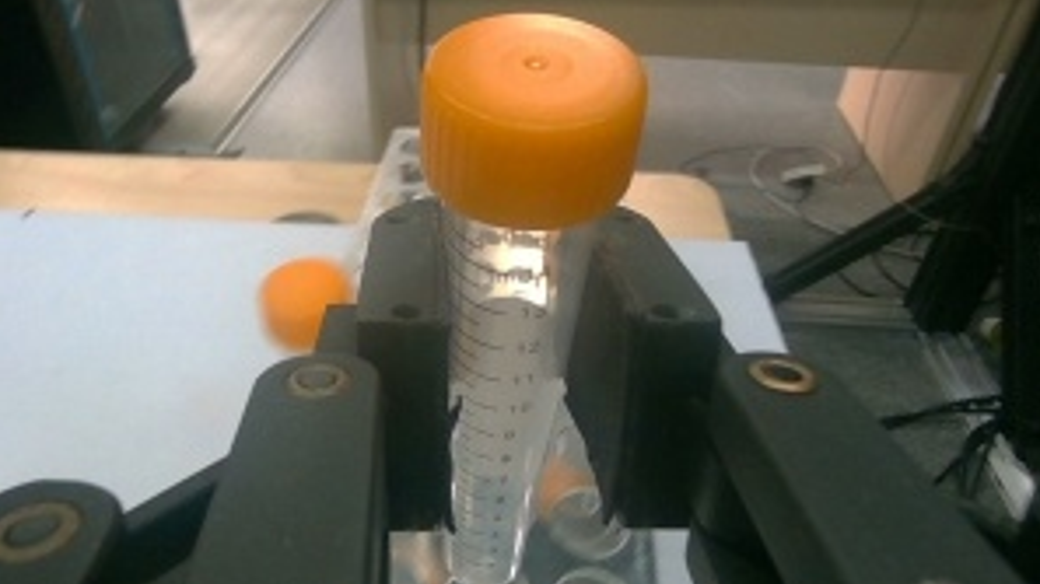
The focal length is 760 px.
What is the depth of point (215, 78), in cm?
220.7
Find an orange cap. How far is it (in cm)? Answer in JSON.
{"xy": [530, 82], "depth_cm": 7.0}
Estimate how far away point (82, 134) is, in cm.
157.7
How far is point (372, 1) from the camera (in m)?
1.499
